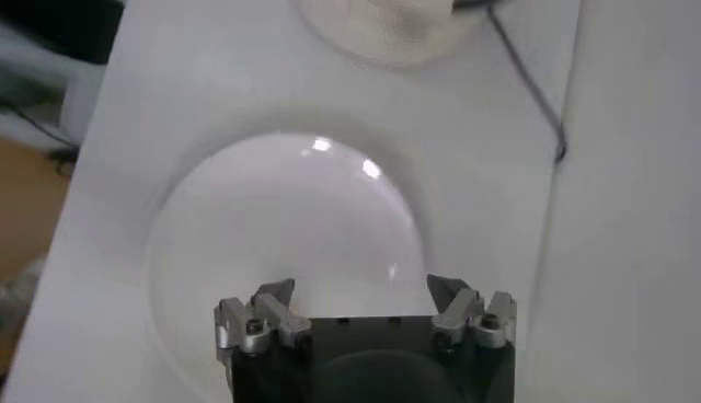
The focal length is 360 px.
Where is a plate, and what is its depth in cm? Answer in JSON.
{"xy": [273, 231], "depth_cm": 42.9}
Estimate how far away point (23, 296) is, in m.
0.940
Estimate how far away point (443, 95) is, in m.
0.491
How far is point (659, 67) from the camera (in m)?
0.574
